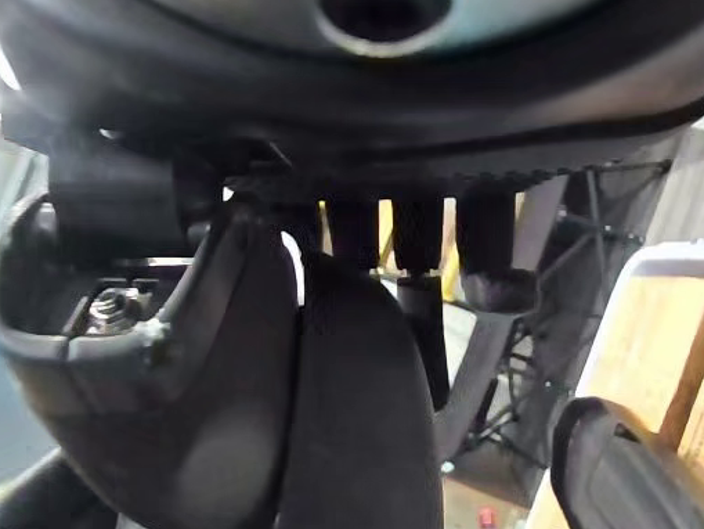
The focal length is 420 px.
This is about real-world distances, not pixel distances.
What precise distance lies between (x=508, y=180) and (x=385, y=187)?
23 millimetres

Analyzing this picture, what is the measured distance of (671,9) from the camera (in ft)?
0.150

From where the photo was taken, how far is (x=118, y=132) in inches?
2.25

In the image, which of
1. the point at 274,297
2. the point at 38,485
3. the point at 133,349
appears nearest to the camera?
the point at 133,349

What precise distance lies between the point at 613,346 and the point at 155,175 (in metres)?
0.467

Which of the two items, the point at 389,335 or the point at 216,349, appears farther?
the point at 389,335

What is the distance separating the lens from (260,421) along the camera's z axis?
0.193 feet

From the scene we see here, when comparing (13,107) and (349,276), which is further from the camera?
(349,276)

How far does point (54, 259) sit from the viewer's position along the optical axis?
2.29 inches

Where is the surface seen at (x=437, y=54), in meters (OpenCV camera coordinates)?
(0.010, -0.024, 0.050)

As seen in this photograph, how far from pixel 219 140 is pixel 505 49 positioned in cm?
3.8

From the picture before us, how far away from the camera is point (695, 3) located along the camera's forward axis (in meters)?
0.046

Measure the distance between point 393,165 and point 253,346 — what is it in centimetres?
3.5

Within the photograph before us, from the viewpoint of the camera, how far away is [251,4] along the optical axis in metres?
0.045

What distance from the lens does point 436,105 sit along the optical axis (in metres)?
0.053

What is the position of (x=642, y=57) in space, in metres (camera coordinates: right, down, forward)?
(0.033, -0.023, 0.048)

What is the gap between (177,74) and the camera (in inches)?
1.93

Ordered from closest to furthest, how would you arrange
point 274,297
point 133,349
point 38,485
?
point 133,349, point 274,297, point 38,485

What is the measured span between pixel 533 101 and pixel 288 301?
45mm

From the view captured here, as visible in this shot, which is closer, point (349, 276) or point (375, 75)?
point (375, 75)

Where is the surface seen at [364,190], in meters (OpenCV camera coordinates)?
(0.002, -0.013, 0.077)

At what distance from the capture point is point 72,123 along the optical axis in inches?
2.24
